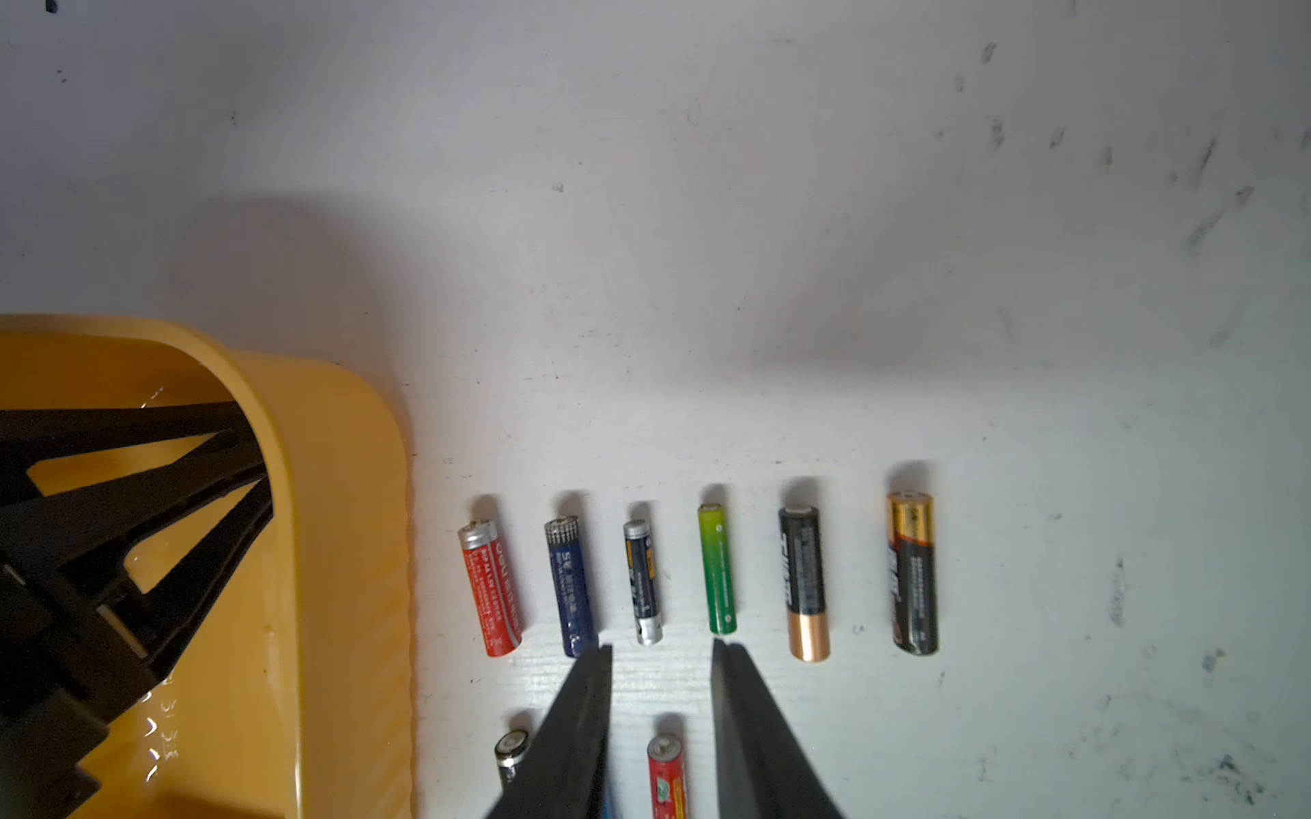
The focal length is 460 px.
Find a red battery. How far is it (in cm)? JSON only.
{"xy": [485, 553], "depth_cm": 17.4}
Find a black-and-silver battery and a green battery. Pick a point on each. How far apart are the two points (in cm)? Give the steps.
Black-and-silver battery: pixel (639, 550), depth: about 16.7 cm
Green battery: pixel (721, 607), depth: about 16.4 cm
Difference in the image plane: about 3.4 cm
Depth difference = 16.7 - 16.4 = 0.3 cm
Distance = sqrt(difference in the image plane^2 + depth difference^2) = sqrt(3.4^2 + 0.3^2) = 3.4 cm
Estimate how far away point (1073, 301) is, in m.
0.15
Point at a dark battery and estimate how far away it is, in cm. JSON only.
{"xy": [912, 578], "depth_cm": 15.0}
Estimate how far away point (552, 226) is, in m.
0.17
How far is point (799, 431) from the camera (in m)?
0.17
